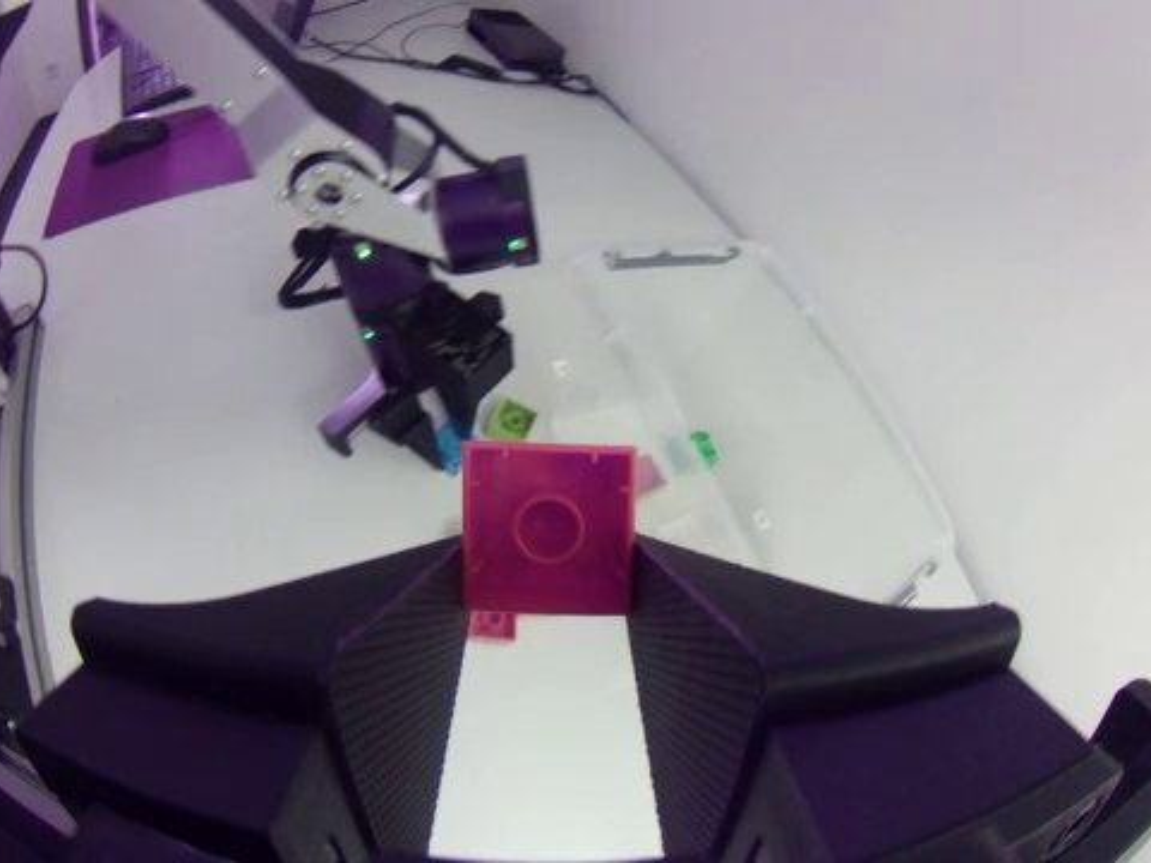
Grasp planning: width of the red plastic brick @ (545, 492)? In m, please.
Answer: approx. 0.030 m
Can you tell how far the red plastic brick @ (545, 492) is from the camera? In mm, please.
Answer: approx. 95 mm
